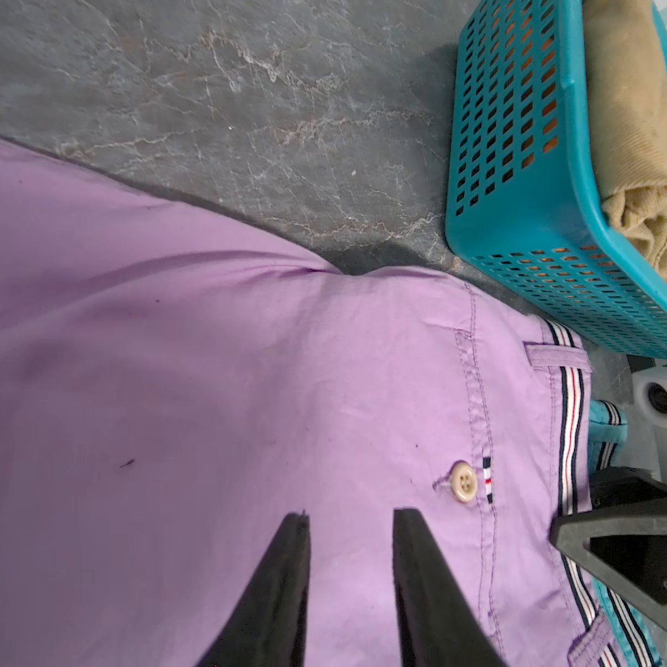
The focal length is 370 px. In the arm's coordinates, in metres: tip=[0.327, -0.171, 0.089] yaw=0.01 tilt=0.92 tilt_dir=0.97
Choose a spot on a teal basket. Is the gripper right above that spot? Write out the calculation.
Teal basket: at (528, 228)
Going straight down, the gripper lands at: (252, 498)
Gap right in the image ≈ 0.130 m
Gap up in the image ≈ 0.123 m
Image right, in the arm's axes = (cos(yaw), sin(yaw)) = (cos(0.01), sin(0.01)) = (1.000, 0.010)
Image up, in the arm's axes = (-sin(yaw), cos(yaw)) = (-0.010, 1.000)
Move = gap right × image right + gap up × image up = 0.130 × (1.000, 0.010) + 0.123 × (-0.010, 1.000) = (0.129, 0.124) m
New position = tip + move = (0.327, -0.171) + (0.129, 0.124) = (0.456, -0.047) m
Length of the move = √(0.129² + 0.124²) = 0.179 m
Lined up (within 0.02 m)? 0.179 ≥ 0.02, so no
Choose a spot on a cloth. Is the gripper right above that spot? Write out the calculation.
Cloth: at (102, 378)
Going straight down, the gripper lands at: (252, 498)
Gap right in the image ≈ -0.052 m
Gap up in the image ≈ 0.041 m
Image right, in the arm's axes = (cos(yaw), sin(yaw)) = (cos(0.01), sin(0.01)) = (1.000, 0.010)
Image up, in the arm's axes = (-sin(yaw), cos(yaw)) = (-0.010, 1.000)
Move = gap right × image right + gap up × image up = -0.052 × (1.000, 0.010) + 0.041 × (-0.010, 1.000) = (-0.052, 0.040) m
New position = tip + move = (0.327, -0.171) + (-0.052, 0.040) = (0.275, -0.131) m
Length of the move = √((-0.052)² + 0.040²) = 0.066 m
Lined up (within 0.02 m)? 0.066 ≥ 0.02, so no
